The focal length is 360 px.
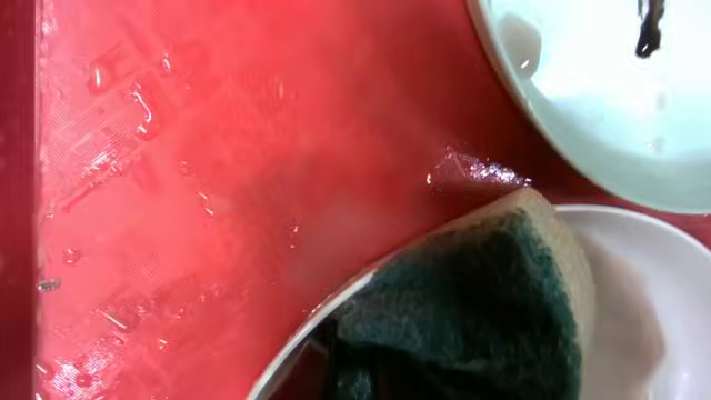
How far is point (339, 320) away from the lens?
8.1 centimetres

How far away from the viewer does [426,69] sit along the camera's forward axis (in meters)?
0.097

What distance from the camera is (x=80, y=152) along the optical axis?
8.3 cm

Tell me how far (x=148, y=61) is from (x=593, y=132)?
0.123 m

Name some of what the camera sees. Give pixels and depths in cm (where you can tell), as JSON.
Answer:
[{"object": "red tray floor", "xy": [200, 167], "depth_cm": 9.0}, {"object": "dark green sponge", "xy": [478, 300]}]

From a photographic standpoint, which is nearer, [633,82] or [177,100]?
[177,100]

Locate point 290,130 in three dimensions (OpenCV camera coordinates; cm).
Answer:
(-1.7, -1.8, 9.1)

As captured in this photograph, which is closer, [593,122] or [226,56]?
[226,56]

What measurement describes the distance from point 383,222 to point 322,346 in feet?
0.131

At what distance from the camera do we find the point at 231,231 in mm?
92

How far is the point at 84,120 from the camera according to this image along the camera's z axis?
0.269ft

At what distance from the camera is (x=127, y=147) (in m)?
0.085

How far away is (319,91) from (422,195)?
1.59 inches

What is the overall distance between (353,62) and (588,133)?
73mm

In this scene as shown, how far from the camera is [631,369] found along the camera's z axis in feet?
0.390

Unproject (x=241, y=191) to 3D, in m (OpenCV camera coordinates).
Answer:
(-0.029, -0.002, 0.091)

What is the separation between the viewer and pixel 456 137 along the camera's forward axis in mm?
103
